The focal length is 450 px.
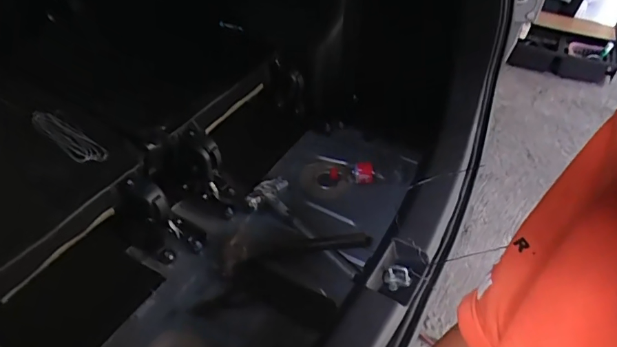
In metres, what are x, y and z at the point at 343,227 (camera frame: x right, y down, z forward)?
(0.083, 0.126, 1.058)

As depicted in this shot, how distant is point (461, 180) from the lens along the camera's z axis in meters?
0.923

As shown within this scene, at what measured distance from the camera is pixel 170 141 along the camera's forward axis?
1.020m

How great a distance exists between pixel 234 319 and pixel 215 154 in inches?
14.17

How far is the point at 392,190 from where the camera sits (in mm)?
1140

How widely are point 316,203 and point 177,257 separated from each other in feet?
1.136

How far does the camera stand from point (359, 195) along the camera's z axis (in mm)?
1134

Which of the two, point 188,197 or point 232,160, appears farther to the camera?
point 232,160

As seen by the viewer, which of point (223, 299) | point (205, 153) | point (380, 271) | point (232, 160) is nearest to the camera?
point (380, 271)

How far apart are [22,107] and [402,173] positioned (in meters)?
0.875

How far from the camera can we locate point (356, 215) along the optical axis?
42.95 inches

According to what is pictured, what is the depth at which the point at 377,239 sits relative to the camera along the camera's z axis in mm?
1027

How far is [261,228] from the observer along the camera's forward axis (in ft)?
3.401

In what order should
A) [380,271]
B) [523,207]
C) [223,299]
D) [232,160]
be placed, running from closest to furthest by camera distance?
[380,271] < [223,299] < [232,160] < [523,207]

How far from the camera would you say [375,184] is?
115.1 cm

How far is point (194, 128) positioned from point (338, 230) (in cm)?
40.0

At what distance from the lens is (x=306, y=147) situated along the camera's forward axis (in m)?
1.262

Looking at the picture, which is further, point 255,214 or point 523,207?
point 523,207

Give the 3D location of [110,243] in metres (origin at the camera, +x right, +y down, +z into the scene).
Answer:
(-0.425, 0.150, 0.974)

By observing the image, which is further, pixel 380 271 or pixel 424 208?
pixel 424 208

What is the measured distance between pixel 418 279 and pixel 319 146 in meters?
0.574

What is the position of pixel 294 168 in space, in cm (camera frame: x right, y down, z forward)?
(-3.7, -1.4, 120.4)

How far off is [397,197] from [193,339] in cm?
56.2
